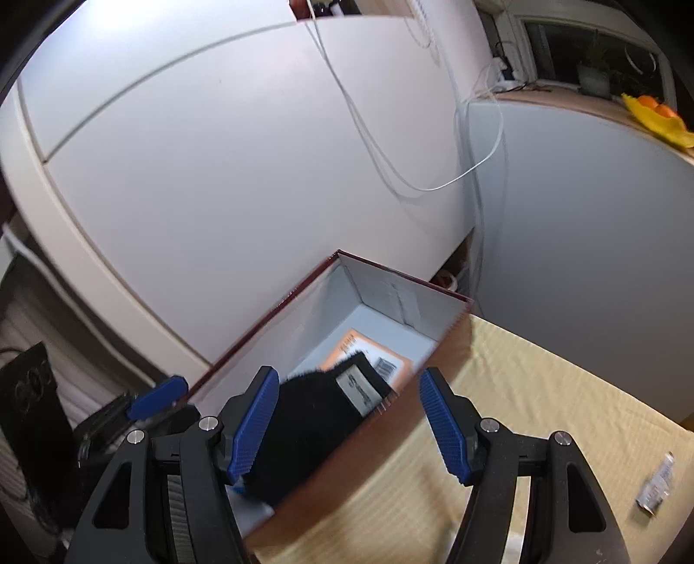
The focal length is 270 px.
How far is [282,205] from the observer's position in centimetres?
27.9

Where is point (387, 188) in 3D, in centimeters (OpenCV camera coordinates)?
(6.1, -16.7, 37.2)

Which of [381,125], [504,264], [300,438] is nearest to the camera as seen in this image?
[300,438]

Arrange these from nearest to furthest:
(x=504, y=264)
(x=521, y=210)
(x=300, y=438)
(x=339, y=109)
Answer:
(x=300, y=438) < (x=339, y=109) < (x=521, y=210) < (x=504, y=264)

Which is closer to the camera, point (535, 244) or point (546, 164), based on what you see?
point (546, 164)

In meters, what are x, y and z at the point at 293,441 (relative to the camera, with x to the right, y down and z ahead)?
(-0.047, 0.124, 0.208)

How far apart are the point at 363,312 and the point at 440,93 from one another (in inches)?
16.73

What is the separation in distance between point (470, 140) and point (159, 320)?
0.62 metres

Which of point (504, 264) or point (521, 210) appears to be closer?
point (521, 210)

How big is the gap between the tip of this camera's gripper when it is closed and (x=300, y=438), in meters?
0.12

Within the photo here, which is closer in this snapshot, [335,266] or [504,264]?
[335,266]

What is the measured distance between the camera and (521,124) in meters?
0.34

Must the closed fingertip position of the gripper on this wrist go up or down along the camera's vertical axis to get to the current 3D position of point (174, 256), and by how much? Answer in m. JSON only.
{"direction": "up", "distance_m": 0.079}

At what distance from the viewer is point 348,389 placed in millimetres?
225

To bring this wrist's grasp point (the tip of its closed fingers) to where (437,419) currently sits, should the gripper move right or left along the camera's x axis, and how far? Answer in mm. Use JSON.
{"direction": "right", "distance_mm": 32}

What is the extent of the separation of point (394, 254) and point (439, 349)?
25.9 centimetres

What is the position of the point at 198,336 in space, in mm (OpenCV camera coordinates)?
(-167, 42, 268)

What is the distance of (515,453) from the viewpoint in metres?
0.06

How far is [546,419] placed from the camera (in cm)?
19.4

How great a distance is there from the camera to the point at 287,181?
0.888 feet

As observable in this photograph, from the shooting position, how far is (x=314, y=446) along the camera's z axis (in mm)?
202

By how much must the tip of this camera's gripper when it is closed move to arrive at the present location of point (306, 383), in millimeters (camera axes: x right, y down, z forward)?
(-39, 42, 113)

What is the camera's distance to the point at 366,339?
28.7 centimetres

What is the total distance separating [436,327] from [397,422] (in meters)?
0.12

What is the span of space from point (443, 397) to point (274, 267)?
25.8 cm

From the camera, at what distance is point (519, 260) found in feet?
1.87

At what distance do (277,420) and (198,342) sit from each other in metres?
0.13
